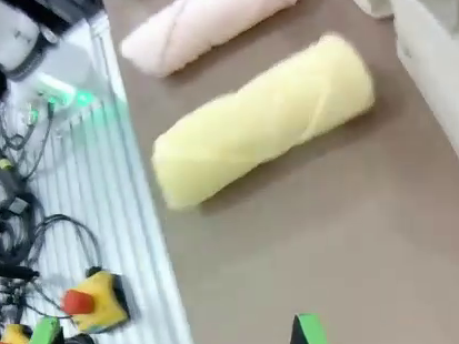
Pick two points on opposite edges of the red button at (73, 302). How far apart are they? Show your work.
Physical span ≈ 4.8 cm
Edges: (62, 302), (93, 302)
Apparent span = 93 - 62 = 31 px
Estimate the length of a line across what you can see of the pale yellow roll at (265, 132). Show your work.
Physical span ≈ 6.9 cm
Edges: (241, 89), (278, 156)
Apparent span = √((278 - 241)² + (156 - 89)²) = 77 px
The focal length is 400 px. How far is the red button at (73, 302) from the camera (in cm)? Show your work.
Distance from the camera = focal length · physical span / apparent span = 400 · 4.8 / 31 = 61.9 cm
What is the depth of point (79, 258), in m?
0.716
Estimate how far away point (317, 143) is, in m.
0.361
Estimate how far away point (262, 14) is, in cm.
38.5
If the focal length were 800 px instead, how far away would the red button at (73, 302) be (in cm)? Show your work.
Distance from the camera = focal length · physical span / apparent span = 800 · 4.8 / 31 = 123.9 cm
